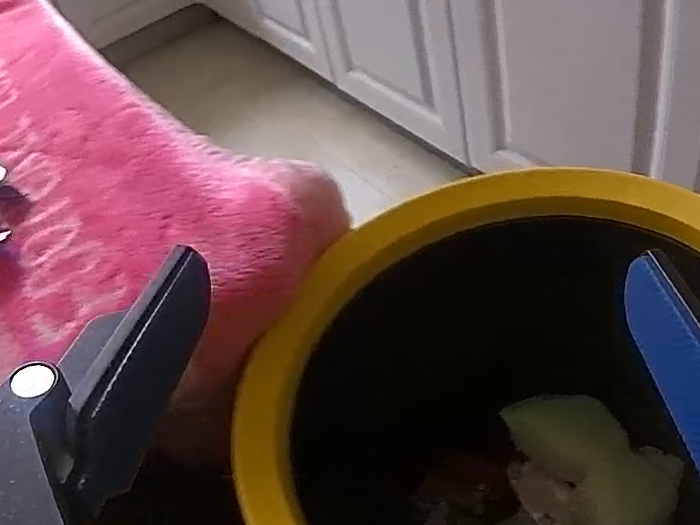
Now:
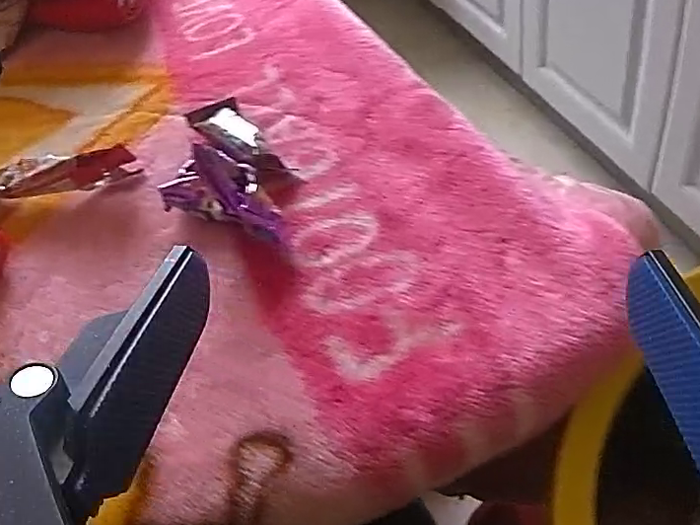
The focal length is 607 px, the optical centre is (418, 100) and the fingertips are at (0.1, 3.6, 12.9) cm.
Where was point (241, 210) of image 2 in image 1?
out of view
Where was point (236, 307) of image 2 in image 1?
out of view
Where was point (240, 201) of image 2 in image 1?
out of view
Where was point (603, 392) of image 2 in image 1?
[283, 335]
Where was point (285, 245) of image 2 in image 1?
[15, 253]
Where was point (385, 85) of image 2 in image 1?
[104, 111]
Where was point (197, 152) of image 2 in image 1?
out of view
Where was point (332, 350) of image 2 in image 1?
[37, 325]
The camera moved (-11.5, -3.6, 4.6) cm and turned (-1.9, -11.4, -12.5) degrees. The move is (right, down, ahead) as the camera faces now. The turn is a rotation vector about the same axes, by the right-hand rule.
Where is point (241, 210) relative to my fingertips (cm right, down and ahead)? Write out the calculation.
In image 1: out of view, so can't triangulate
Estimated depth ≈ 26.1 cm
Right of the camera ≈ -7.9 cm
Down from the camera ≈ 5.0 cm
From the fingertips = (right, down, depth) − fingertips = (-7.9, 5.0, 26.1) − (0.1, 3.6, 12.9) = (-8.0, 1.4, 13.2) cm
Would the fingertips close on that exact spot? no
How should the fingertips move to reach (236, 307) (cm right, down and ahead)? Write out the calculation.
In image 1: out of view, so can't triangulate
Estimated depth ≈ 23.9 cm
Right of the camera ≈ -7.7 cm
Down from the camera ≈ 8.8 cm
From the fingertips = (right, down, depth) − fingertips = (-7.7, 8.8, 23.9) − (0.1, 3.6, 12.9) = (-7.8, 5.2, 11.0) cm
Would the fingertips close on that exact spot? no
